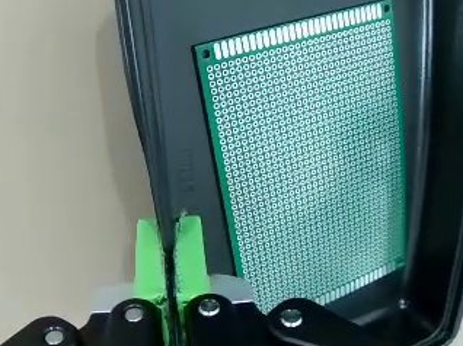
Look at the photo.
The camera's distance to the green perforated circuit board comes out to 16.3 cm.
